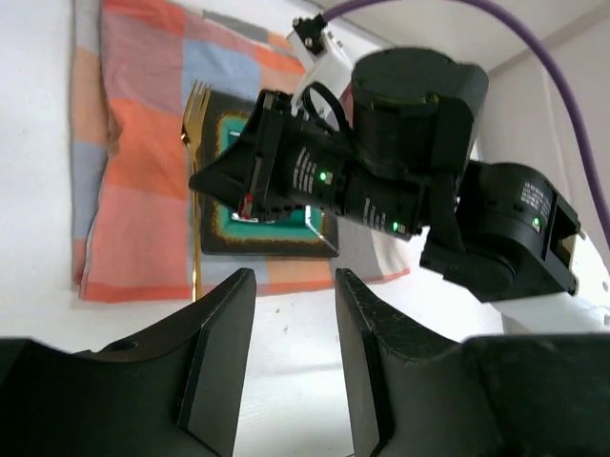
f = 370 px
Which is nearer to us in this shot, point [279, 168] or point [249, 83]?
point [279, 168]
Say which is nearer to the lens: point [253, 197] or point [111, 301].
point [253, 197]
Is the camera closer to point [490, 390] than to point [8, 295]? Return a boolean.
true
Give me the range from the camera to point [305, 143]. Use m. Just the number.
0.269
